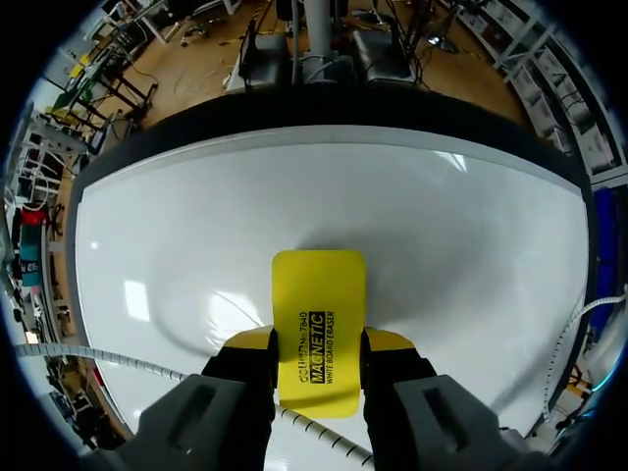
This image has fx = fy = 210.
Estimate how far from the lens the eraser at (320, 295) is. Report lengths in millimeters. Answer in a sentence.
From the viewpoint of this photo, the eraser at (320, 295) is 94 millimeters away.
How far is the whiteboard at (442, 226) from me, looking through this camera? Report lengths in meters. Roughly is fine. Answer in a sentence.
Measured from the camera, the whiteboard at (442, 226) is 0.13 meters away.
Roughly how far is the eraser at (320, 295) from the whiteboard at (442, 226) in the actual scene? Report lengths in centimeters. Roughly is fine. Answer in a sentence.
The distance of the eraser at (320, 295) from the whiteboard at (442, 226) is about 10 centimeters.
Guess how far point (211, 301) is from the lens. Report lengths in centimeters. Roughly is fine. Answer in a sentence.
Point (211, 301) appears at a camera distance of 14 centimeters.
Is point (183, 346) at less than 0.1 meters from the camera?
no
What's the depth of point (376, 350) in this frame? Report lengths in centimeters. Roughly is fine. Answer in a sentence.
Point (376, 350) lies at roughly 8 centimeters from the camera.
